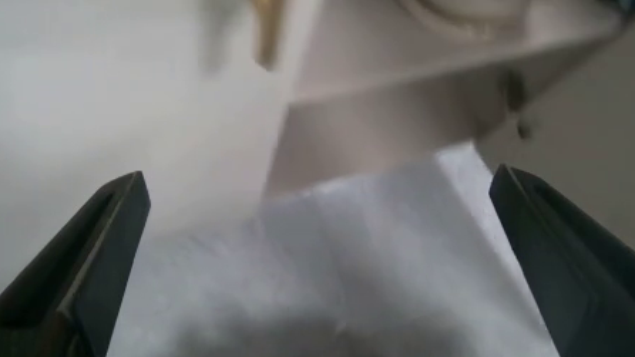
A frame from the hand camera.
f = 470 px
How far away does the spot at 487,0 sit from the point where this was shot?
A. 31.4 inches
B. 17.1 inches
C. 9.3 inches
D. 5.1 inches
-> B
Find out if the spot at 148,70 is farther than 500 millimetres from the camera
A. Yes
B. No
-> B
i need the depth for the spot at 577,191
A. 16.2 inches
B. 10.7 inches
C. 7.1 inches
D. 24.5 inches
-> D
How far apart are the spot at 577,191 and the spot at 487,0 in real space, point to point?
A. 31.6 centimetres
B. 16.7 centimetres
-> A
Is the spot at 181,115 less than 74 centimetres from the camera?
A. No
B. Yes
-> B
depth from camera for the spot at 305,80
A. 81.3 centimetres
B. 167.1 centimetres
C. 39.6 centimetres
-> C
